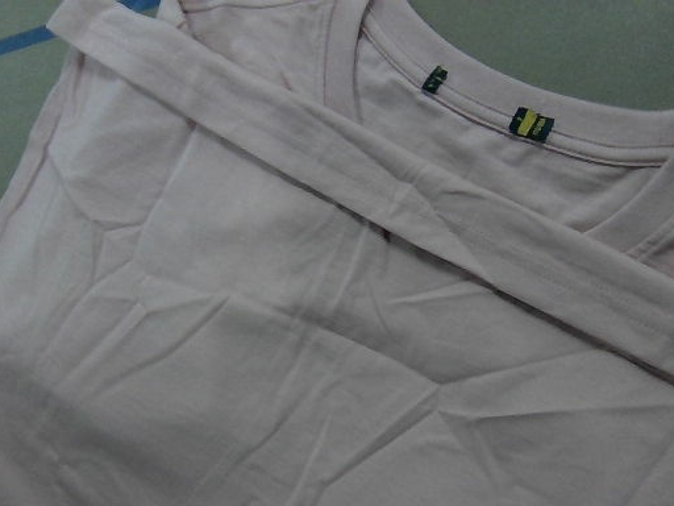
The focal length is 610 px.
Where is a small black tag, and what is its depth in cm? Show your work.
Position in the image: (528, 124)
Opposite edges: (514, 118), (549, 132)
Size in the image = sqrt((549 - 514)^2 + (132 - 118)^2) = 38 px
Physical size: about 1.7 cm
Distance from the camera = focal length * physical size / size in the image = 610 * 1.7 / 38 = 27.3 cm
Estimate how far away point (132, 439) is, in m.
0.324
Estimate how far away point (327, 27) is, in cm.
30.3
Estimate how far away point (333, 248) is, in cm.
29.5
